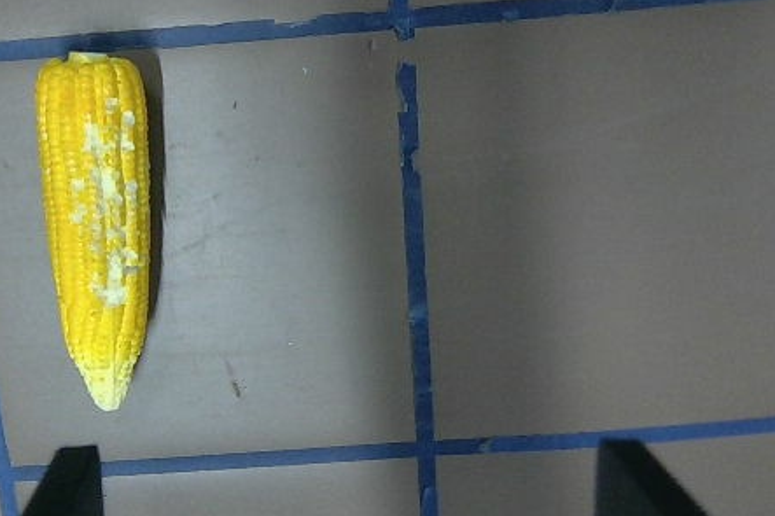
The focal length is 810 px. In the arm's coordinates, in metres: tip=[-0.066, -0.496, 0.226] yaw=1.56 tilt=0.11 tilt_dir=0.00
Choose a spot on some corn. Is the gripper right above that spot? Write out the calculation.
Corn: at (93, 151)
Going straight down, the gripper lands at: (305, 169)
Error right in the image ≈ -0.098 m
Error up in the image ≈ 0.020 m
Image right, in the arm's axes = (cos(yaw), sin(yaw)) = (cos(1.56), sin(1.56)) = (0.011, 1.000)
Image up, in the arm's axes = (-sin(yaw), cos(yaw)) = (-1.000, 0.011)
Move = error right · image right + error up · image up = -0.098 · (0.011, 1.000) + 0.020 · (-1.000, 0.011) = (-0.021, -0.098) m
Goal = tip + move = (-0.066, -0.496) + (-0.021, -0.098) = (-0.087, -0.594) m
Distance to move = √((-0.021)² + (-0.098)²) = 0.100 m
Lined up (within 0.02 m)? 0.100 ≥ 0.02, so no
